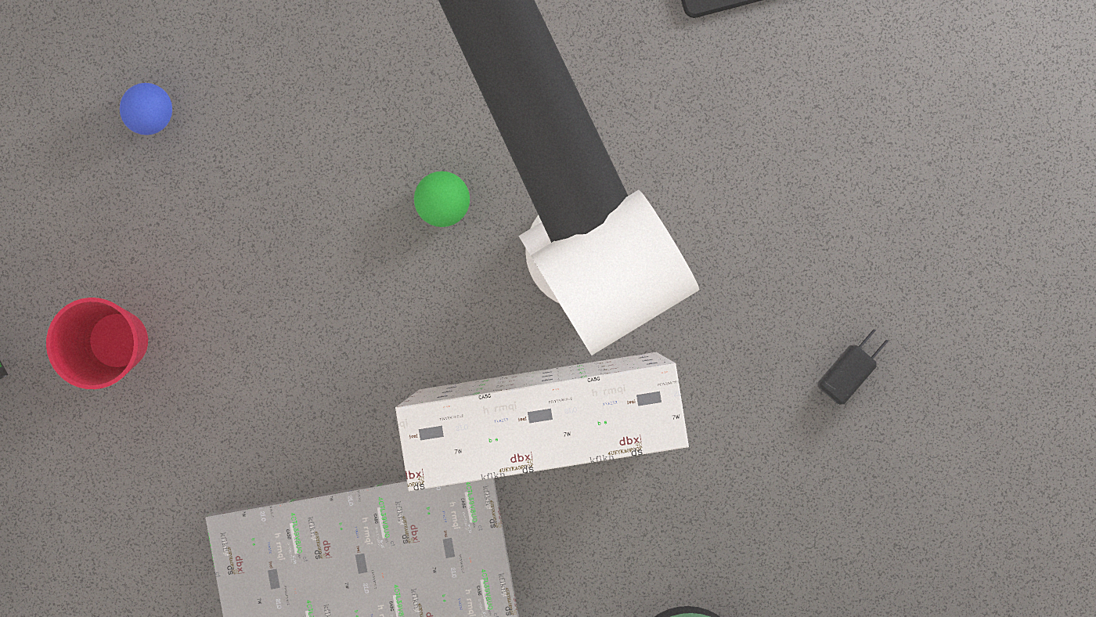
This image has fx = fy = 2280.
<question>Between the box at (541, 420) and the ball at (146, 109), which is nearer the lens?</question>
<answer>The box.</answer>
<question>For this image, determine the depth of the cup at (95, 343). Measure in feet.</question>
<answer>Around 5.8 ft.</answer>
<question>So how far away from us is the plug at (849, 372) in this picture? Measure in feet.</question>
<answer>Around 5.7 ft.</answer>
<question>Find the real distance, not the image one, between the cup at (95, 343) and the plug at (849, 372). Measure in feet.</question>
<answer>Around 1.9 ft.</answer>
<question>How far does the camera sit from the spot at (504, 378)? Measure in feet.</question>
<answer>Around 5.6 ft.</answer>
<question>please estimate depth for the spot at (355, 429)
Measure in feet.</question>
<answer>Around 5.8 ft.</answer>
<question>Could you estimate how far the spot at (410, 350) is from the camera? Measure in feet.</question>
<answer>Around 5.8 ft.</answer>
<question>Estimate depth: the spot at (48, 350). Measure in feet.</question>
<answer>Around 5.5 ft.</answer>
